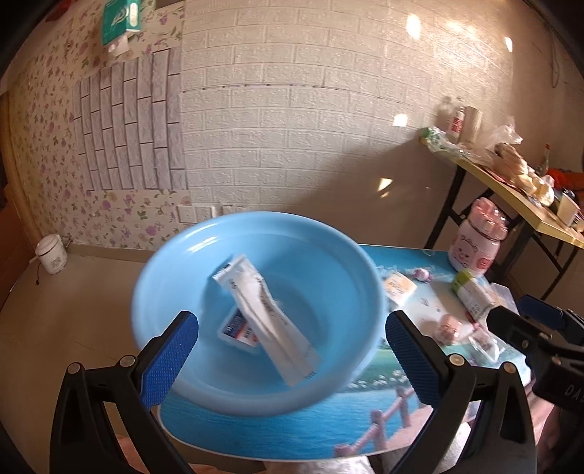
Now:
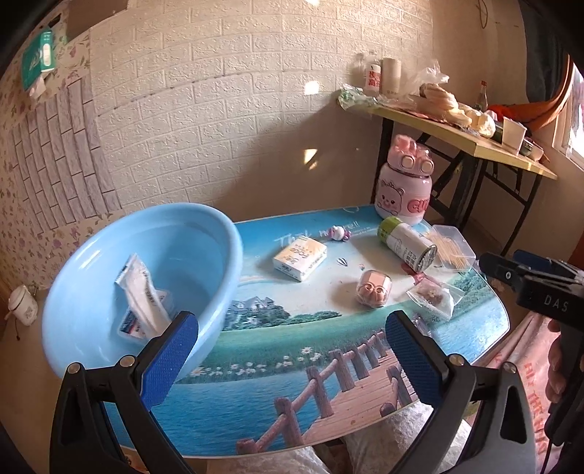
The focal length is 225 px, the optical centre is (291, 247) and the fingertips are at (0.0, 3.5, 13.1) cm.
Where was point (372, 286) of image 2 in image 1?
[449, 328]
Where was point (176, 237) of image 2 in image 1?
[292, 250]
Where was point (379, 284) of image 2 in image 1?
[454, 327]
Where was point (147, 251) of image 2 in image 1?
[254, 254]
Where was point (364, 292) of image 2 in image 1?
[443, 332]
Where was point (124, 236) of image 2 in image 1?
[234, 233]
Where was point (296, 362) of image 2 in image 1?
[389, 381]
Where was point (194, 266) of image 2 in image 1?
[300, 281]
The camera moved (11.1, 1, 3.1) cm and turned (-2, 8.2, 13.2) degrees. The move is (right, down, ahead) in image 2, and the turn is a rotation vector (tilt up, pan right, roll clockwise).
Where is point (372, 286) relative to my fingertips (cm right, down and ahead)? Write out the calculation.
In image 1: (449, 328)
Lens distortion: too large to triangulate
Estimated depth ~ 24.3 cm
Right of the camera ~ 9.3 cm
Down from the camera ~ 4.5 cm
From the fingertips = (right, down, depth) - fingertips = (9.3, 4.5, 24.3) - (0.0, 3.5, 13.1) = (9.3, 1.0, 11.2) cm
Between the fingers? no
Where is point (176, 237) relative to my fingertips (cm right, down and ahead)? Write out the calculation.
In image 1: (292, 250)
Lens distortion: too large to triangulate
Estimated depth ~ 27.5 cm
Right of the camera ~ -15.6 cm
Down from the camera ~ -1.3 cm
From the fingertips = (right, down, depth) - fingertips = (-15.6, -1.3, 27.5) - (0.0, 3.5, 13.1) = (-15.6, -4.8, 14.4) cm
Between the fingers? no
